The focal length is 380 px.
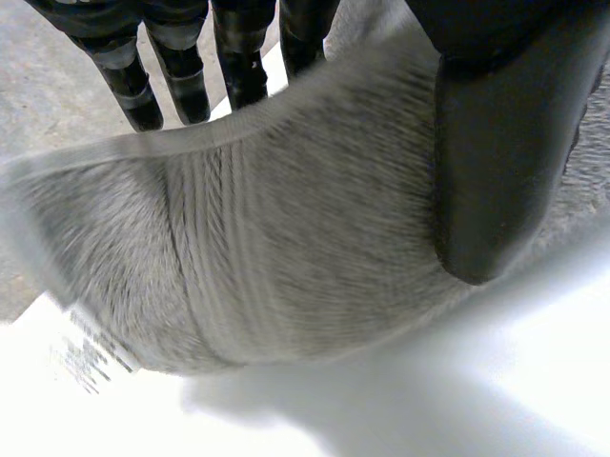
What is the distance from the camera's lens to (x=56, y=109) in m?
0.529

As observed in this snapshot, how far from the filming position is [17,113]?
19.80 inches

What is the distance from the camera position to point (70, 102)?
53.6 cm

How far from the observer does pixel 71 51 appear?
0.526 metres

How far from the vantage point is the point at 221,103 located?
0.666m

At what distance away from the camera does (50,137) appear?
1.741 feet

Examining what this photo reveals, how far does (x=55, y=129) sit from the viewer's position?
1.745ft

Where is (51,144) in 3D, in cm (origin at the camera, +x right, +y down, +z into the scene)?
(-36.5, -12.6, 53.3)

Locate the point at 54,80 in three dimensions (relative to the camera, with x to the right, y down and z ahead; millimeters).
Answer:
(-353, -213, 521)

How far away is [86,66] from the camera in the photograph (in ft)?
1.772

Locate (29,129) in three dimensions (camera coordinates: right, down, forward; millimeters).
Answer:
(-384, -141, 514)

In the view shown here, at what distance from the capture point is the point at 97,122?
563 mm
